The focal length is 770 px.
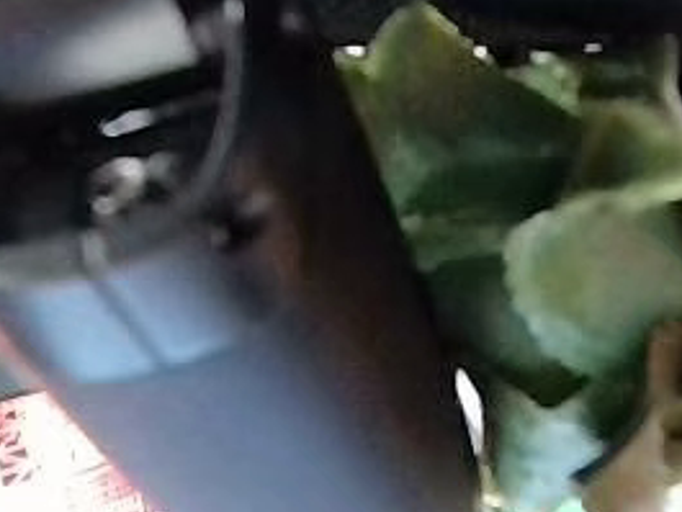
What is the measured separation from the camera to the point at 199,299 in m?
0.060

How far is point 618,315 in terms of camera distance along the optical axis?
0.086m

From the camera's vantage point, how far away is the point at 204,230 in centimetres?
5.7

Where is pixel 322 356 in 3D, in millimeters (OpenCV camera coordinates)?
(-2, 9, 69)

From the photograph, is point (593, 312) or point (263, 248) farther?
point (593, 312)

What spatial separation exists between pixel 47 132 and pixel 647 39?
2.33 inches

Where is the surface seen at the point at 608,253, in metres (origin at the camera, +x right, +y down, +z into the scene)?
(0.029, -0.001, 0.083)

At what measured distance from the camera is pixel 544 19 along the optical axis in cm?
7.4

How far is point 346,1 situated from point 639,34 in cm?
3.1

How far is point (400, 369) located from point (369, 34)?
1.40 inches

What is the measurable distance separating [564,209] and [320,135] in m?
0.030

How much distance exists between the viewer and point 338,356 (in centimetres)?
7.1

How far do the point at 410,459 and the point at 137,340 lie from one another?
36mm

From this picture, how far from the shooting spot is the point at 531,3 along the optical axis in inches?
2.78

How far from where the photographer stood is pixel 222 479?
75 millimetres

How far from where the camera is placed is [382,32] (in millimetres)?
85

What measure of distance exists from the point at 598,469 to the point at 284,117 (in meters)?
0.057

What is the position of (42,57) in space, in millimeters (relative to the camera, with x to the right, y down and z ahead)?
(-22, -15, 61)

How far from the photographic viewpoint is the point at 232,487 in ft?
0.252
